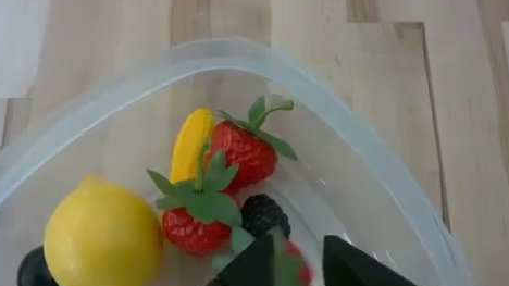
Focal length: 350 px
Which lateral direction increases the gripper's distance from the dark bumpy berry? Right.
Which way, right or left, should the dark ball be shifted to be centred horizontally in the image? Right.
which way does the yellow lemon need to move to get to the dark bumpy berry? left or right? Right.
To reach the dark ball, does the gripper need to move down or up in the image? Down.
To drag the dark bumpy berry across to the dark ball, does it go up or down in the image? Down.
